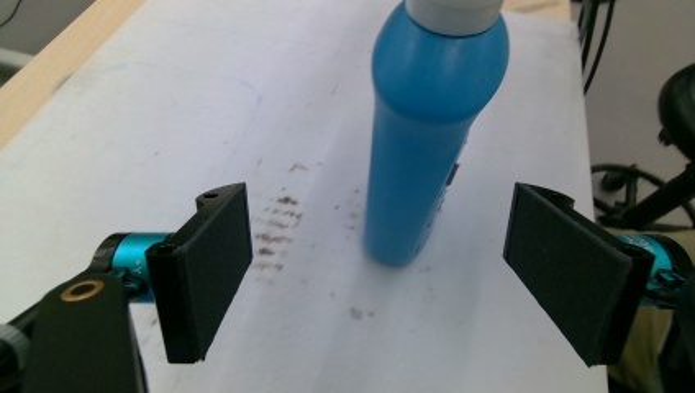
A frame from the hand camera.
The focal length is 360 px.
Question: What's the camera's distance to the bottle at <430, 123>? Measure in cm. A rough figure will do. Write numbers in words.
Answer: fifteen centimetres

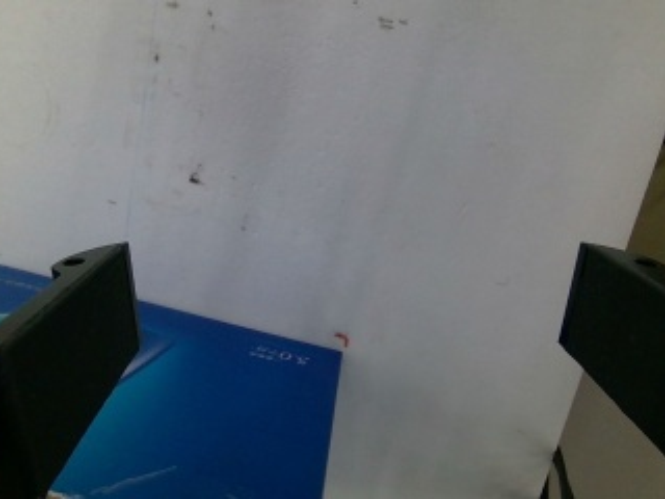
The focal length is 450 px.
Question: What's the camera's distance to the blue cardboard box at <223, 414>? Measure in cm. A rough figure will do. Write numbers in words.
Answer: twenty centimetres

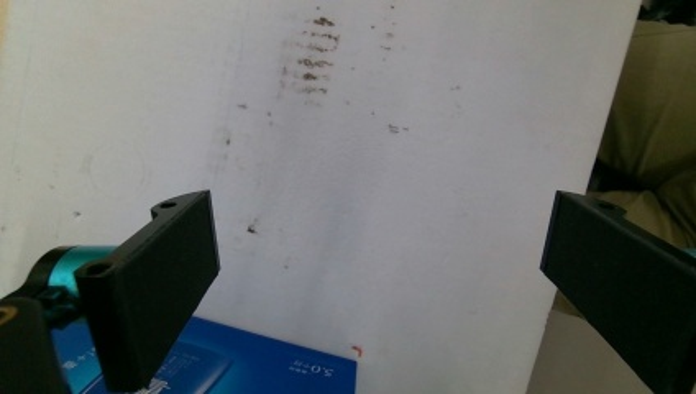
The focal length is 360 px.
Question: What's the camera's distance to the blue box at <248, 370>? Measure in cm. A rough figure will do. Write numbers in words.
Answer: twenty-six centimetres

